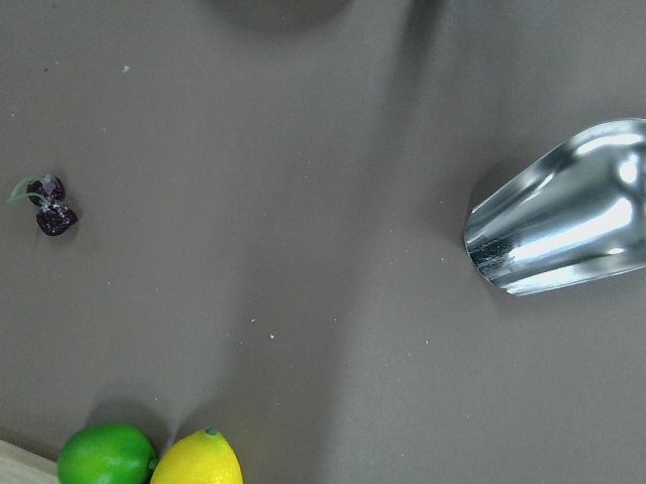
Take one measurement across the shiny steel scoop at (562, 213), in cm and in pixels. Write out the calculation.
True size ≈ 9.4 cm
Edges: (549, 153), (578, 283)
Apparent size = √((578 - 549)² + (283 - 153)²) = 133 px
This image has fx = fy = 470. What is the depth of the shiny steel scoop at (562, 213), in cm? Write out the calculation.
Distance = focal length × true size / apparent size = 470 × 9.4 / 133 = 33.2 cm
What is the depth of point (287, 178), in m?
0.364
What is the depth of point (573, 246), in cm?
32.5
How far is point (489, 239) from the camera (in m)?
0.339
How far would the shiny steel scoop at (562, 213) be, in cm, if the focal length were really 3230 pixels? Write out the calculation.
Distance = focal length × true size / apparent size = 3230 × 9.4 / 133 = 228.3 cm
